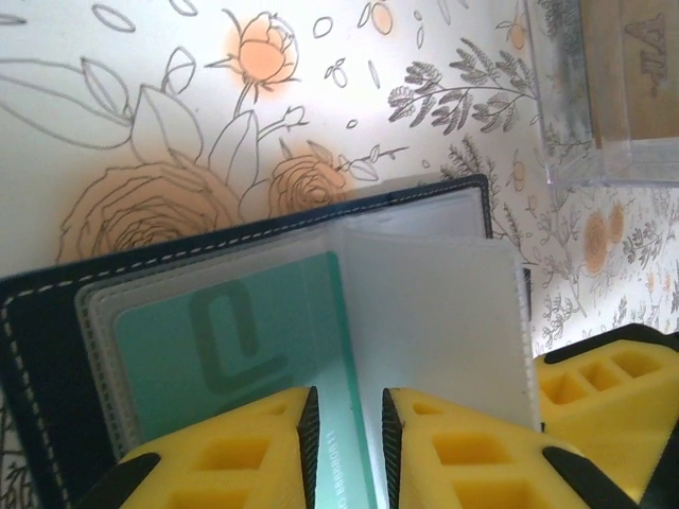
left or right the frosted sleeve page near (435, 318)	right
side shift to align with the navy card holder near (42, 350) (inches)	left by 2
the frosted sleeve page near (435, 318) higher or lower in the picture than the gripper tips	higher
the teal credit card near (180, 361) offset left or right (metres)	left by 0.03
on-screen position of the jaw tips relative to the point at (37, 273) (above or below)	below
